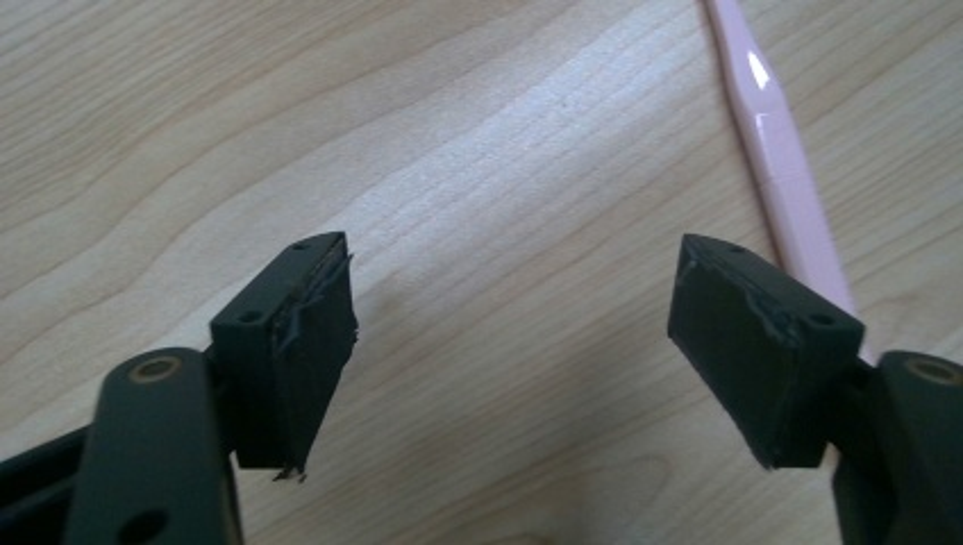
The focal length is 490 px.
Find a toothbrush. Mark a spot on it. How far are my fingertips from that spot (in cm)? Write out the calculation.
Where the fingertips would meet: pixel (526, 300), depth ≈ 11.2 cm
Toothbrush: pixel (784, 171), depth ≈ 13.3 cm
Ahead = object depth - fingertip depth = 13.3 - 11.2 = 2.1 cm
Right of the fingertips ≈ 7.3 cm
Down from the fingertips ≈ -3.4 cm
Distance = √(ahead² + right² + down²) = √(2.1² + 7.3² + (-3.4)²) = 8.3 cm
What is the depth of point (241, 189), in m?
0.128
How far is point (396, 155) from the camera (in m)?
0.131
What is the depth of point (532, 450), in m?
0.127
